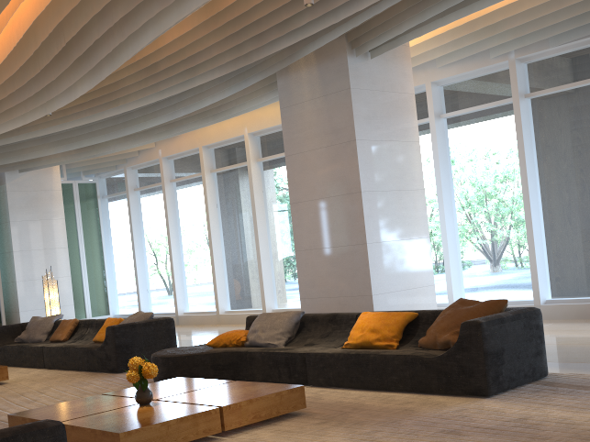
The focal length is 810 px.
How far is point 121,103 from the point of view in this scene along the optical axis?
11607 mm

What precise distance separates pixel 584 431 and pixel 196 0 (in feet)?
16.0

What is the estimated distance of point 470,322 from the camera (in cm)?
600

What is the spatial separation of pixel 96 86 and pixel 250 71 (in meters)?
2.40

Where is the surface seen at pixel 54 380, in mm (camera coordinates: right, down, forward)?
(-2879, 1906, 9618)

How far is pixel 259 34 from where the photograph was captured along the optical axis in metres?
9.25

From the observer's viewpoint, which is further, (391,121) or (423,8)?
(391,121)

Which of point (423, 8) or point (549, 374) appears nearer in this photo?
point (549, 374)

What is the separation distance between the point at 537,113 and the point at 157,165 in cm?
890

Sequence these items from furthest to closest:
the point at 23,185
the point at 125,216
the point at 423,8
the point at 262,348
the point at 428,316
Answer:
1. the point at 125,216
2. the point at 23,185
3. the point at 423,8
4. the point at 262,348
5. the point at 428,316

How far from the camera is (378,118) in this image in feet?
33.3

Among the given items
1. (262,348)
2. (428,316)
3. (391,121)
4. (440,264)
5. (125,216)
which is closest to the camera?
(428,316)

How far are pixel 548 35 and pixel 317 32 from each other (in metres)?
3.14

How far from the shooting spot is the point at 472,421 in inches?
206

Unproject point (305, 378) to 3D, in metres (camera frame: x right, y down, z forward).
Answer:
(0.09, 1.42, 7.30)

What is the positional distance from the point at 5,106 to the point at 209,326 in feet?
19.5

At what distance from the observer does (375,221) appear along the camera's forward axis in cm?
991

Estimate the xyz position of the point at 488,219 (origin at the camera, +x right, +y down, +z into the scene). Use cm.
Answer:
(275, -2, 1162)

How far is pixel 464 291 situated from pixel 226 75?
4.63m

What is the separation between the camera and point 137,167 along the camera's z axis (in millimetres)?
17833

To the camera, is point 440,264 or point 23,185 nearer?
point 440,264

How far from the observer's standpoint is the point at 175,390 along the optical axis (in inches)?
253

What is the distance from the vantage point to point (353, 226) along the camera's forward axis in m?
9.90
